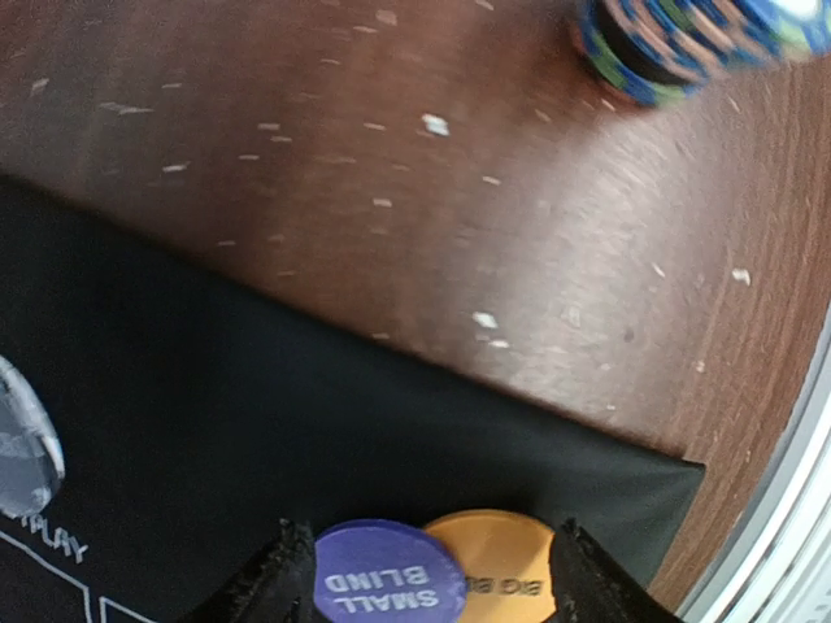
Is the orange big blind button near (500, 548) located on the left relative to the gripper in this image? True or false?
False
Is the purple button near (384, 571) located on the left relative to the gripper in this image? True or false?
True
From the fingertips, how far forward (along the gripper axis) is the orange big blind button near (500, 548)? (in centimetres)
Estimated 0.7 centimetres.
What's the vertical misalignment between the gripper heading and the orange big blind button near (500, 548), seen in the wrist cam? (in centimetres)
It's 1.0 centimetres down.
